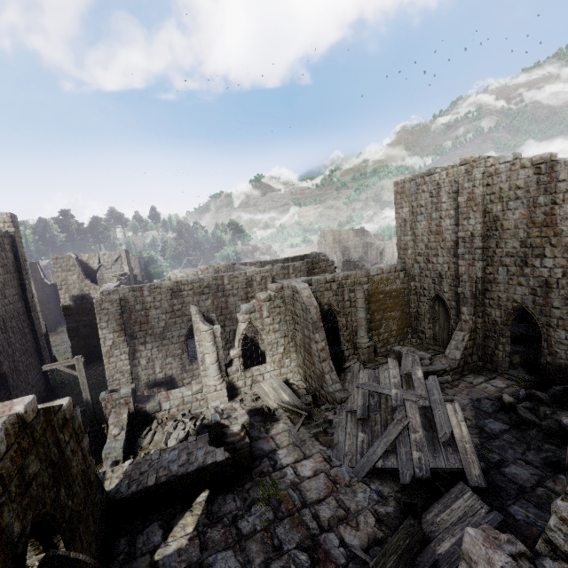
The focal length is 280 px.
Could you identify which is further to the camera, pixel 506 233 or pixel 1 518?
pixel 506 233

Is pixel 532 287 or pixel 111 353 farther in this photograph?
pixel 111 353

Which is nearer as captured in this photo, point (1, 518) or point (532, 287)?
point (1, 518)

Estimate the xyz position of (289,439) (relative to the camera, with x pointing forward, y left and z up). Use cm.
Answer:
(1237, -25, -678)

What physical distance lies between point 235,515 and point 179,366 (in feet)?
36.4

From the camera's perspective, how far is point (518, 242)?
14.3 metres

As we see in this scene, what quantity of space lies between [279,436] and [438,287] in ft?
45.7

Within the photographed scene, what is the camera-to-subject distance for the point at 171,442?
1230cm

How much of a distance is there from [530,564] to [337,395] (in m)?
9.84

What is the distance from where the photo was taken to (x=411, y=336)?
21484 mm

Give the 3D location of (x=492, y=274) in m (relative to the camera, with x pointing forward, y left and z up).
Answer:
(15.67, -11.48, 0.51)

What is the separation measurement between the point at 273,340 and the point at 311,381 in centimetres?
323

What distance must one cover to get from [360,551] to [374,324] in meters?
13.8

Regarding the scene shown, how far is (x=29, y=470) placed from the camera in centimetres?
529

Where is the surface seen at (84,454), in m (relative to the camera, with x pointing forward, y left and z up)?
(7.91, 5.55, -4.76)

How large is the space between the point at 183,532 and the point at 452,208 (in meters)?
20.0

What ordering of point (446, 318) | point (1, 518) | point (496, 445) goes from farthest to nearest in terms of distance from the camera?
point (446, 318) → point (496, 445) → point (1, 518)

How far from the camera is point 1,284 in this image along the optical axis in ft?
56.1

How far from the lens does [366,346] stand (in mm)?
18922

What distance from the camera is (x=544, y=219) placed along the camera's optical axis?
1318 cm

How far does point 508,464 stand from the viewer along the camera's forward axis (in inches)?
393

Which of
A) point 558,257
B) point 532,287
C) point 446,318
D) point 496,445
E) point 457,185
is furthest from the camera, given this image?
point 446,318

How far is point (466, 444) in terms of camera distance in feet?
31.7
